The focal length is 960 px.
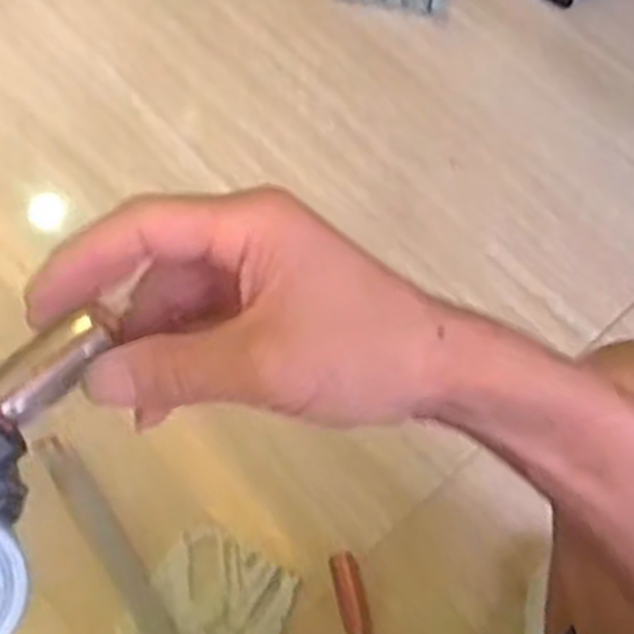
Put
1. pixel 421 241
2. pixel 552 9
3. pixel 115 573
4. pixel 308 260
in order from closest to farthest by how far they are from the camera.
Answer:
pixel 308 260
pixel 115 573
pixel 421 241
pixel 552 9

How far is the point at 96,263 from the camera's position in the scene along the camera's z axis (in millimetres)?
314

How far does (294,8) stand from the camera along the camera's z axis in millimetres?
1090

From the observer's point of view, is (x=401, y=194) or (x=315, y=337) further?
(x=401, y=194)

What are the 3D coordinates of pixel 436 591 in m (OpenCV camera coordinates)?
(0.101, 0.229, 0.806)

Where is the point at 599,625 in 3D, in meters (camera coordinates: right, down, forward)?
(0.131, 0.143, 0.441)

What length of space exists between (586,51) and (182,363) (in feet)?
2.86

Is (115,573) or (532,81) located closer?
(115,573)

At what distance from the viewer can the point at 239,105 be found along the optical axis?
1.04m

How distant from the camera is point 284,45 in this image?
1.07m

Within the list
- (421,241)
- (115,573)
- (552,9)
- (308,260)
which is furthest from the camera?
(552,9)

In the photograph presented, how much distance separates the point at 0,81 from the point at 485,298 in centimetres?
56.0

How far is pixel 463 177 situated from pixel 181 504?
42.9 centimetres

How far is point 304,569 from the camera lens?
0.82m

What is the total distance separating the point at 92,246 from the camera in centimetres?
31.3

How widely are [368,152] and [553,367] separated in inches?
27.86

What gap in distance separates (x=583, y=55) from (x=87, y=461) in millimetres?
677

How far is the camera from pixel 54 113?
1.03 meters

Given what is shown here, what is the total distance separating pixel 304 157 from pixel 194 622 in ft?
1.56

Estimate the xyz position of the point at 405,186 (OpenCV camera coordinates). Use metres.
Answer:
(0.091, -0.134, 0.984)

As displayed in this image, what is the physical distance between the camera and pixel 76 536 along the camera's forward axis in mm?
822

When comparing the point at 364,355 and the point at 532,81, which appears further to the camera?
the point at 532,81

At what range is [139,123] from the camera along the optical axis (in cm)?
103.2
